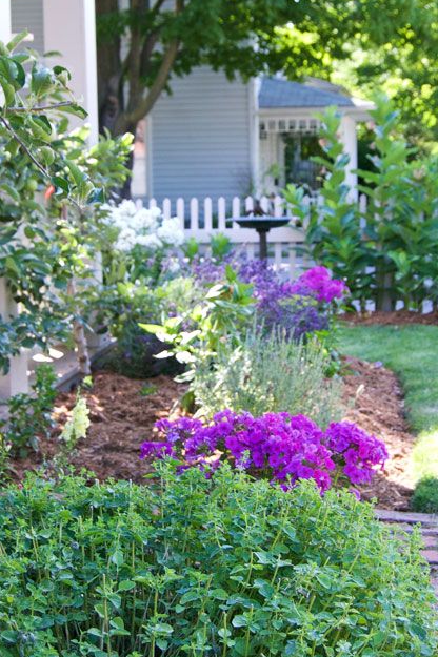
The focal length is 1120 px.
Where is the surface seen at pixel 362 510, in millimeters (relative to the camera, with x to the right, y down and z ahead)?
(345, 436, 2719)

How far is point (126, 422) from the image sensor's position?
515 centimetres

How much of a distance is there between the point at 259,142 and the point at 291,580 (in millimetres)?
19506

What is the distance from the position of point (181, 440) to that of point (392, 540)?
1524 mm

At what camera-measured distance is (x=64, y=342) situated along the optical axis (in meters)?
4.99

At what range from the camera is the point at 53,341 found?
5.29 metres

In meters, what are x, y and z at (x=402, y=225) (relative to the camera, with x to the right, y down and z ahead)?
(1.57, -0.88, 9.56)

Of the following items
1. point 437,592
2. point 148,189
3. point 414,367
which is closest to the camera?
point 437,592

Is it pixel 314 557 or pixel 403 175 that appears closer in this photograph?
pixel 314 557

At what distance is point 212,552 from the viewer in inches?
95.8

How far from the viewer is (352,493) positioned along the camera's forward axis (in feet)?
9.55

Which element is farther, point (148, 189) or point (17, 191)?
point (148, 189)

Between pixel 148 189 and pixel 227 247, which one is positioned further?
pixel 148 189

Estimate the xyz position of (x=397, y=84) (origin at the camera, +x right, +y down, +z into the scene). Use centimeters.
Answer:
(478, -654, 2973)

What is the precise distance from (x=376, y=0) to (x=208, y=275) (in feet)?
31.8

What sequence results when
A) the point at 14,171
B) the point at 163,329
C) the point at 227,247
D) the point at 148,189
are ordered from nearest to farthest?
the point at 14,171
the point at 163,329
the point at 227,247
the point at 148,189

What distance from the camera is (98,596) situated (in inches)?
92.2

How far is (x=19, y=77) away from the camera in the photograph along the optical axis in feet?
9.55

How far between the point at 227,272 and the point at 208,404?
98 cm

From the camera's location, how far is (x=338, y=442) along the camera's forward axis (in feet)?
13.1

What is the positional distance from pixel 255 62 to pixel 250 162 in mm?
2845

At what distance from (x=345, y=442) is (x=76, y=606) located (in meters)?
1.85

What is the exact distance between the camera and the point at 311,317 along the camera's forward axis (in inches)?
248
